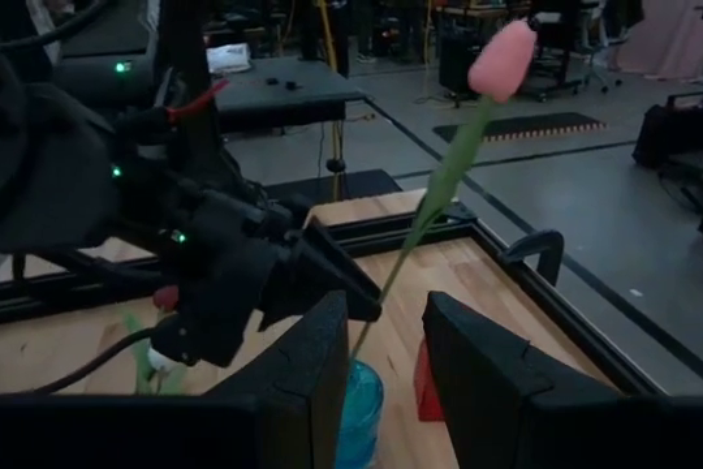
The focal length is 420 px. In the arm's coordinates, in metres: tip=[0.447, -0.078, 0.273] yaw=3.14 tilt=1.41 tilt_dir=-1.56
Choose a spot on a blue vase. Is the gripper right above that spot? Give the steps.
Blue vase: at (365, 388)
Where the gripper would land: below the picture
Gap right in the picture ≈ -0.012 m
Gap up in the picture ≈ 0.139 m
Picture right, in the arm's axes = (cos(yaw), sin(yaw)) = (cos(3.14), sin(3.14)) = (-1.000, 0.002)
Picture up, in the arm's axes = (-sin(yaw), cos(yaw)) = (-0.002, -1.000)
Move = gap right * picture right + gap up * picture up = -0.012 * (-1.000, 0.002) + 0.139 * (-0.002, -1.000) = (0.012, -0.139) m
New position = tip + move = (0.447, -0.078) + (0.012, -0.139) = (0.459, -0.217) m
Distance to move = sqrt(0.012^2 + (-0.139)^2) = 0.140 m
Lined up (within 0.02 m)? 0.140 >= 0.02, so no
